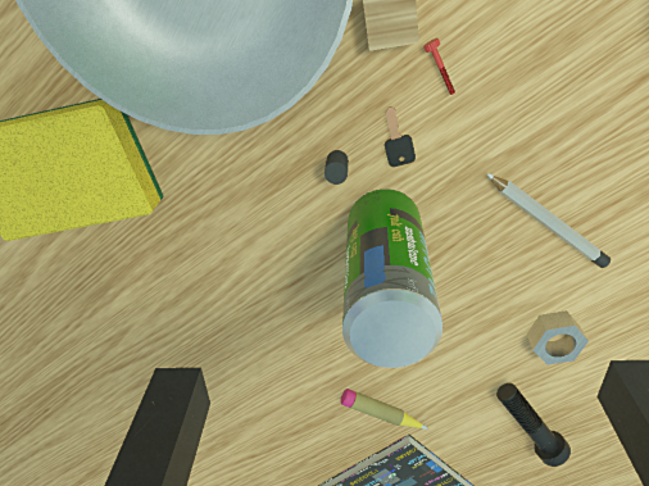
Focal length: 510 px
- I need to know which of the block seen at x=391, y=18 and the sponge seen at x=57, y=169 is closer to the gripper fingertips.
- The block.
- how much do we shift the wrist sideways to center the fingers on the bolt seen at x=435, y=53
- 0.038 m to the right.
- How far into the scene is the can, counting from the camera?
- 0.259 m.
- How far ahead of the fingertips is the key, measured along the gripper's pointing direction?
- 0.243 m.
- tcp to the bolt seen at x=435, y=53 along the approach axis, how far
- 0.241 m.
